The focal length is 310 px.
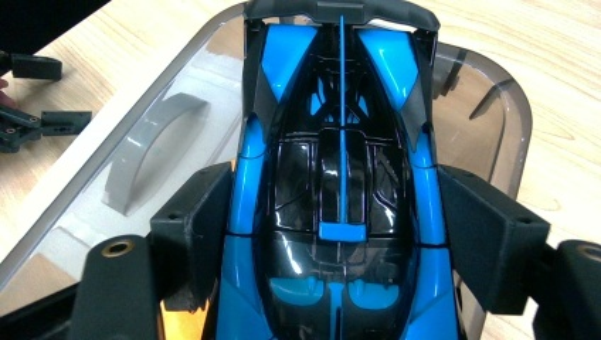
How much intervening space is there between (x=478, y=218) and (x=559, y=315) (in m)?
0.023

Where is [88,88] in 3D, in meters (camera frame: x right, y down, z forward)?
(-0.231, -0.089, 0.334)

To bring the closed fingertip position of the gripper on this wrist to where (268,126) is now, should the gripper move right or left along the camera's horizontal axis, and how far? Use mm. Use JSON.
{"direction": "left", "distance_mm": 18}

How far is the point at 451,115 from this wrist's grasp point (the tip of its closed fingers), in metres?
0.093

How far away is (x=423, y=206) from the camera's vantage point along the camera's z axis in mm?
87

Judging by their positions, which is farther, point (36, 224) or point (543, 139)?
point (543, 139)

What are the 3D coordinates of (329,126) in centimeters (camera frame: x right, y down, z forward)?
(0.9, -1.3, 9.4)

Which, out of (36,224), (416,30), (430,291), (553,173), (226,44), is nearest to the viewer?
(430,291)

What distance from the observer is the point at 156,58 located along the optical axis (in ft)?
1.119

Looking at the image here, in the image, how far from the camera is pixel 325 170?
90 mm

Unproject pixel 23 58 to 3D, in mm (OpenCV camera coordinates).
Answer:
(-284, -114, 315)

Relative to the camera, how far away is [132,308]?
4.9 centimetres

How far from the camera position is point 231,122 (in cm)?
29.3

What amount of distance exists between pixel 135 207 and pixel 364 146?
0.800ft

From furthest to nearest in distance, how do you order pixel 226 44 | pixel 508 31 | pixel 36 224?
pixel 508 31 → pixel 226 44 → pixel 36 224

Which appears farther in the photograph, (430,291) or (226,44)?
(226,44)

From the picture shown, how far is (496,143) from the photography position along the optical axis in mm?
124

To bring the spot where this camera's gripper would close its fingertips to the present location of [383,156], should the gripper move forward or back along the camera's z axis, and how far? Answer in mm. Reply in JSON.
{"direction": "back", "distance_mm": 21}

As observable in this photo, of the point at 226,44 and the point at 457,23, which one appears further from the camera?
the point at 457,23

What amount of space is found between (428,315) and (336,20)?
91 mm

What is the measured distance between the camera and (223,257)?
83mm

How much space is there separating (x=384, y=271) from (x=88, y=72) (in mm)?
393

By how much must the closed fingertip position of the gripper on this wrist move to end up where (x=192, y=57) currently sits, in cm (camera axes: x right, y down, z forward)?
(-6.6, -6.6, 5.0)

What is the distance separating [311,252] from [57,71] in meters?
0.394

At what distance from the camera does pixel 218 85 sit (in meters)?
0.314

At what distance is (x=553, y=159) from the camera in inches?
9.68

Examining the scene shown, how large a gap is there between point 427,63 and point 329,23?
0.112 feet
